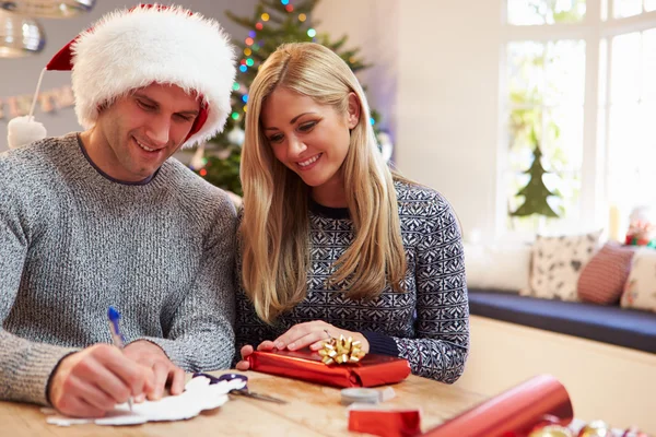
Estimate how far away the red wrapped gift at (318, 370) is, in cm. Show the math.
Edges: (247, 361), (410, 374)
True size parallel to the image plane: about 31.4 cm
Apparent size = sqrt((410 - 247)^2 + (374 - 361)^2) = 164 px
Focal length: about 730 px
Depth = focal length * true size / apparent size = 730 * 31.4 / 164 = 139.8 cm
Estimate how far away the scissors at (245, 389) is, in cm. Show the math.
Edges: (192, 377), (285, 401)
True size parallel to the image plane: about 17.6 cm
Apparent size = sqrt((285 - 192)^2 + (401 - 377)^2) = 96 px
Depth = focal length * true size / apparent size = 730 * 17.6 / 96 = 133.8 cm
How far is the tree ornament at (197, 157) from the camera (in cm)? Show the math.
Edges: (204, 143), (192, 169)
True size parallel to the image plane: about 20.3 cm
Apparent size = sqrt((204 - 192)^2 + (169 - 143)^2) = 29 px
Depth = focal length * true size / apparent size = 730 * 20.3 / 29 = 511.0 cm
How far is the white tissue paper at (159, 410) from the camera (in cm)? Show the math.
Edges: (57, 425), (243, 377)
True size parallel to the image plane: about 31.2 cm
Apparent size = sqrt((243 - 57)^2 + (425 - 377)^2) = 192 px
Depth = focal length * true size / apparent size = 730 * 31.2 / 192 = 118.6 cm
